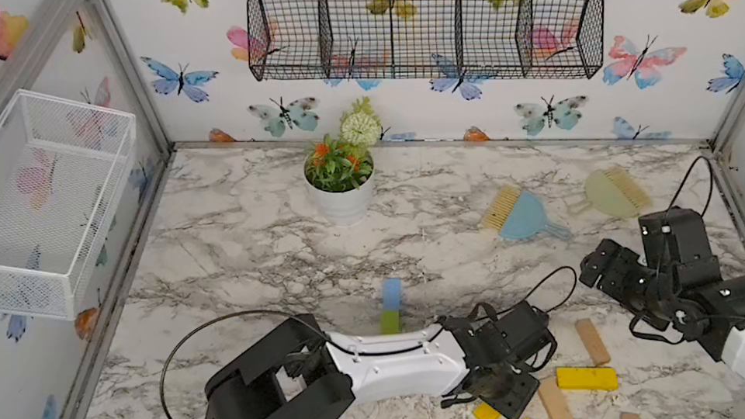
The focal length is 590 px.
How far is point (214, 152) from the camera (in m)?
1.244
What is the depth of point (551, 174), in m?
1.187
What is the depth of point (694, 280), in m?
0.623
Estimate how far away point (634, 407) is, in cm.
88.7
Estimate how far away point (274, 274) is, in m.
1.036
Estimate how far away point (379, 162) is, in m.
1.216
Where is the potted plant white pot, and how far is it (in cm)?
(339, 171), 97.6 cm
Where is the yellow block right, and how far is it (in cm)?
(568, 376), 90.8 cm
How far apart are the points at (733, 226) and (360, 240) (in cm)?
71.3
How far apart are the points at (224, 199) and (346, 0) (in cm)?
45.4
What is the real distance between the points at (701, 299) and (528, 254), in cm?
49.6
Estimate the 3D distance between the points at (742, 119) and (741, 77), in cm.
9.1
